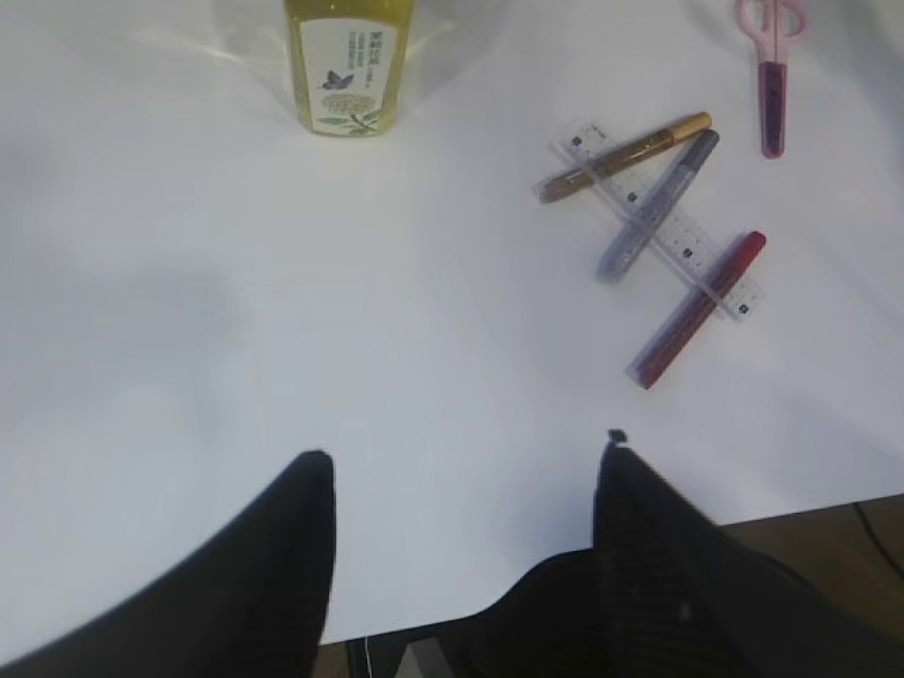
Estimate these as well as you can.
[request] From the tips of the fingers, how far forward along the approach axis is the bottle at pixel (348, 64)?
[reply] Approx. 25.8 cm.
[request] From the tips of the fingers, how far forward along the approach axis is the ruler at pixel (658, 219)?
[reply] Approx. 33.8 cm.
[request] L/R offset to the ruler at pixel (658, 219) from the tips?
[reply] 12.7 cm to the right.
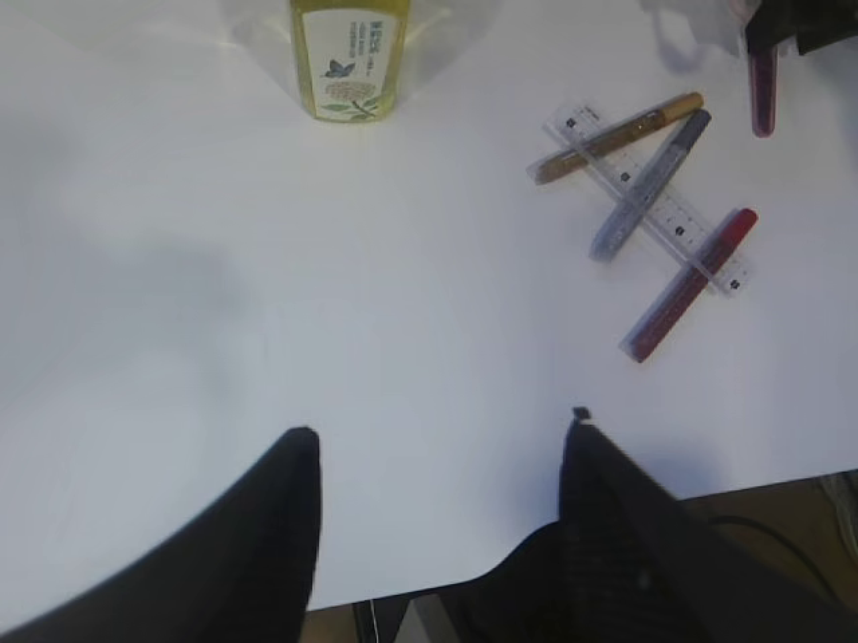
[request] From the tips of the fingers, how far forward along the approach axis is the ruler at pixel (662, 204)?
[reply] Approx. 34.2 cm.
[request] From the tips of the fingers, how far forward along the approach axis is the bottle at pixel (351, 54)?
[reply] Approx. 25.9 cm.
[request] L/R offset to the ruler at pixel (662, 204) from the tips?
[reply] 15.3 cm to the right.
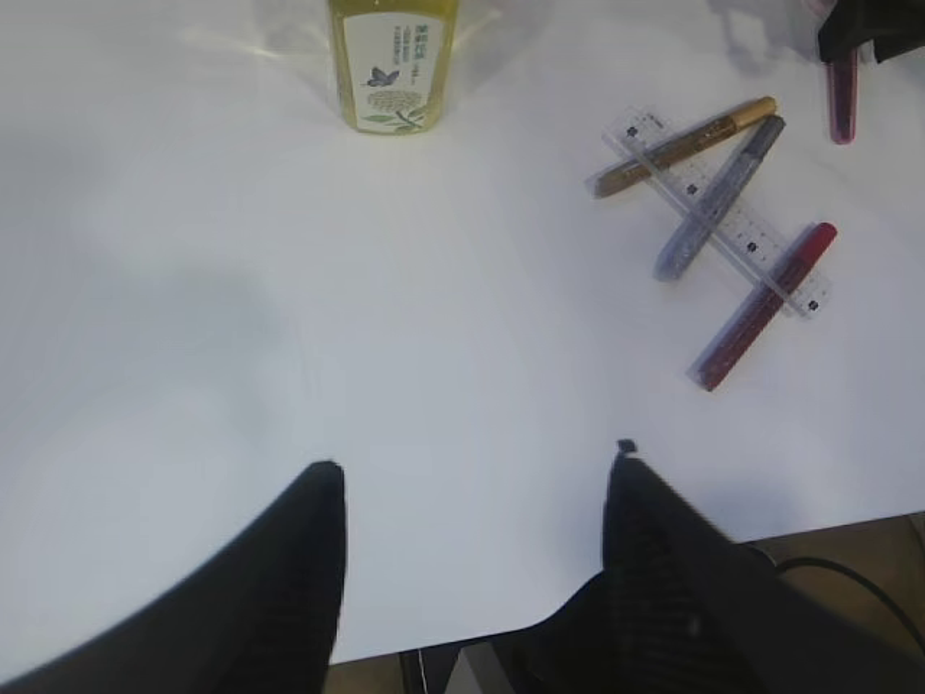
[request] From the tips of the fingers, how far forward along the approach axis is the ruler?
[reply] Approx. 33.7 cm.
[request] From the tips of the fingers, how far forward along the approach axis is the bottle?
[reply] Approx. 26.5 cm.
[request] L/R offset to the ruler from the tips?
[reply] 16.9 cm to the right.
